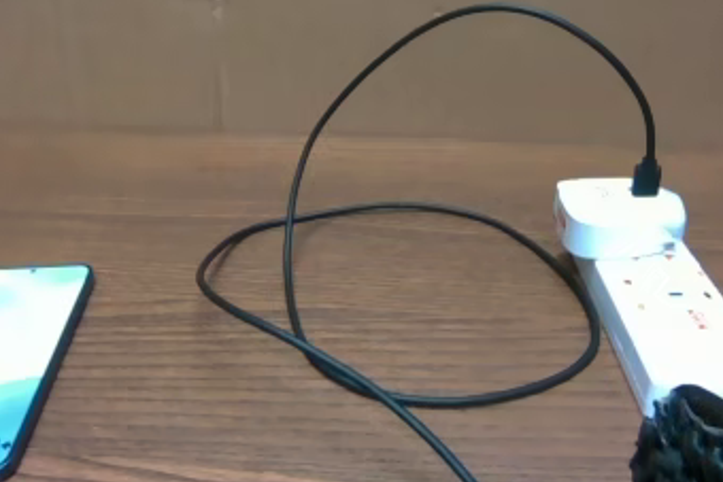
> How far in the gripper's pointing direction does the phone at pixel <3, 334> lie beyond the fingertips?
0.231 meters
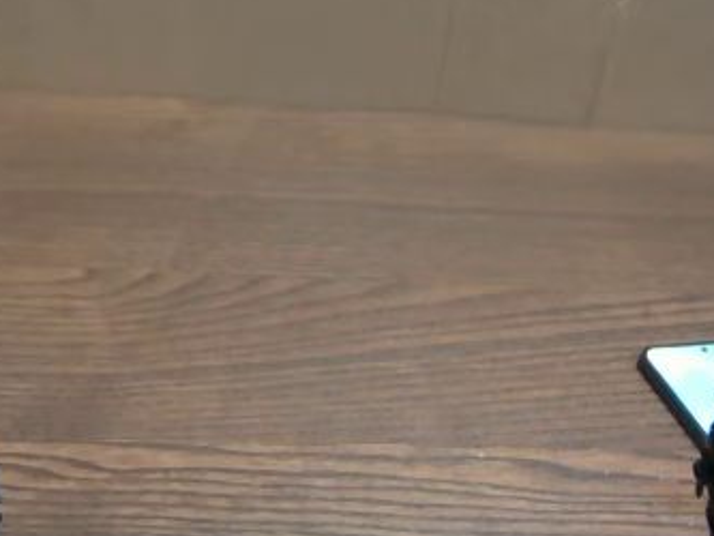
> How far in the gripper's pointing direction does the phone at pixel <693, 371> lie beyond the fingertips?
0.208 meters
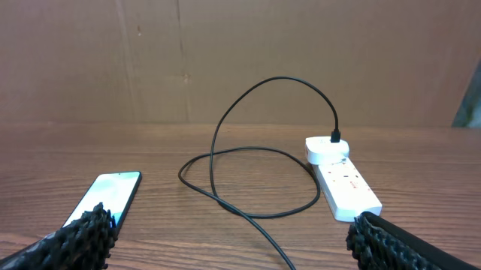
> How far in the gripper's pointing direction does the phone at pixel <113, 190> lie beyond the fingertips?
0.240 meters
